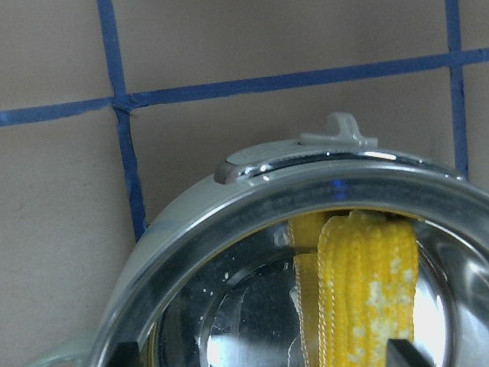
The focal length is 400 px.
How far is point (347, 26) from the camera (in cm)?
28.1
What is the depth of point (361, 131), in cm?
29.1
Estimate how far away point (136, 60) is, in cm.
27.3
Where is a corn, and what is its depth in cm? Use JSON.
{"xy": [368, 251], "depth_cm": 19.7}
